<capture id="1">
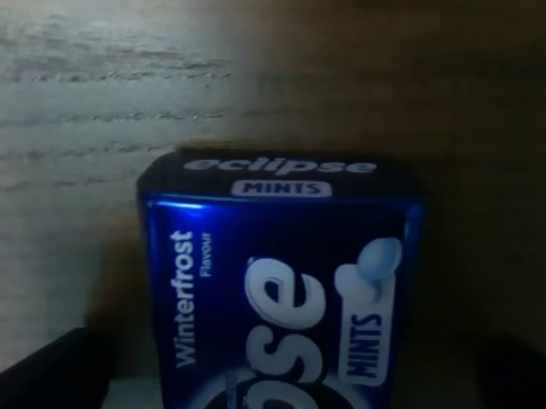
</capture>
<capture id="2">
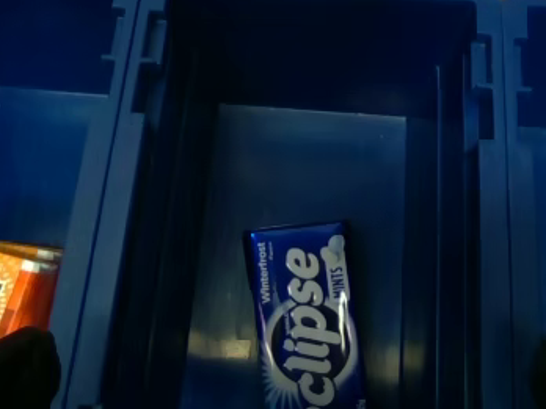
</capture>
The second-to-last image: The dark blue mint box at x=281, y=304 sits 3.2 centimetres from the gripper's fingertips.
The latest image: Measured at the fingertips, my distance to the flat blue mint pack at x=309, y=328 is 7.1 centimetres.
